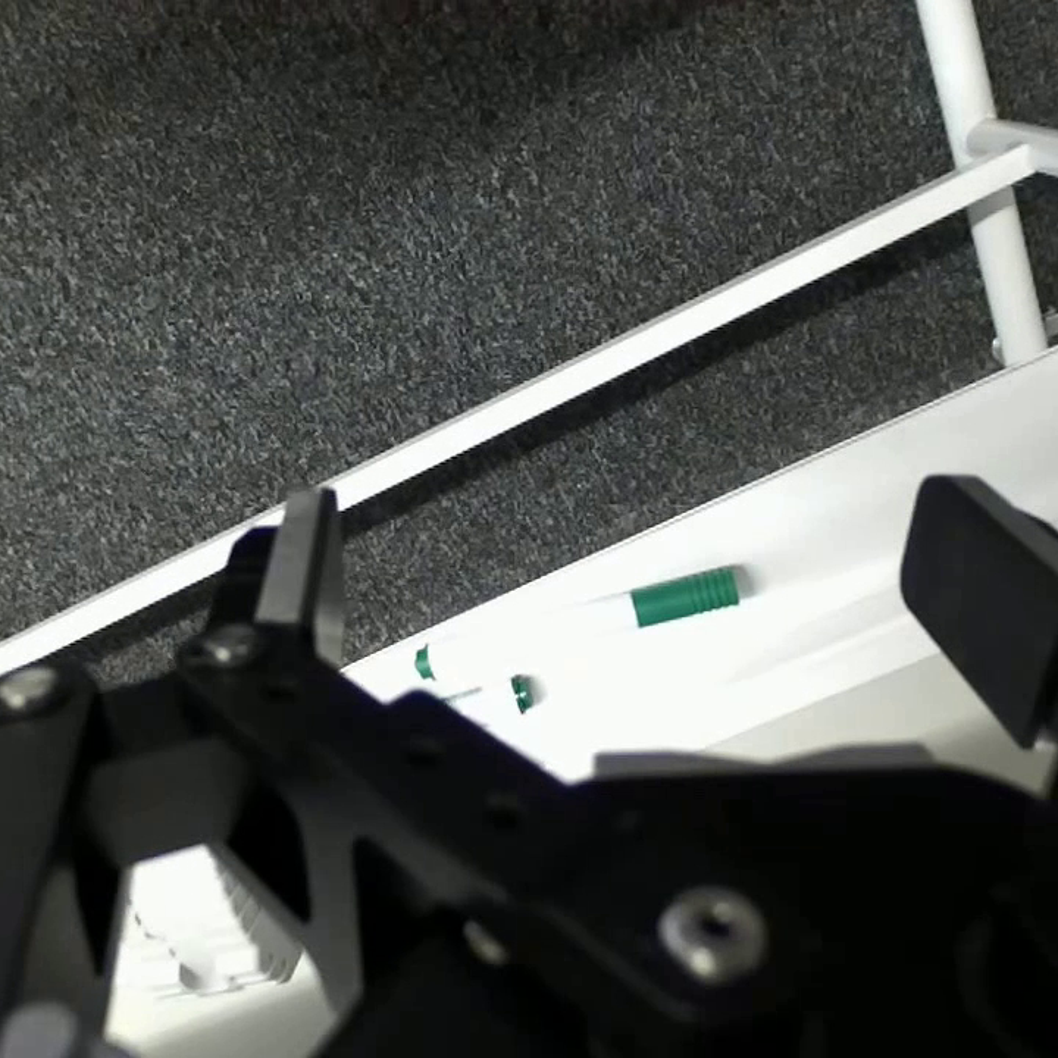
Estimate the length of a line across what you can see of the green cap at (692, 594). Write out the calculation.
True size ≈ 4.5 cm
Edge pixels: (633, 609), (737, 583)
Apparent size = √((737 - 633)² + (609 - 583)²) = 107 px
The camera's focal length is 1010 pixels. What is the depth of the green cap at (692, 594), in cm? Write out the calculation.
Distance = focal length × true size / apparent size = 1010 × 4.5 / 107 = 42.5 cm
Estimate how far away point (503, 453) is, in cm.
117.3
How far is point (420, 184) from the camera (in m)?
1.070
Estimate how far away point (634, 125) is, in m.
1.043
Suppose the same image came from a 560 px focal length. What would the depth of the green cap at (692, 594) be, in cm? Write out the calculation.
Distance = focal length × true size / apparent size = 560 × 4.5 / 107 = 23.6 cm
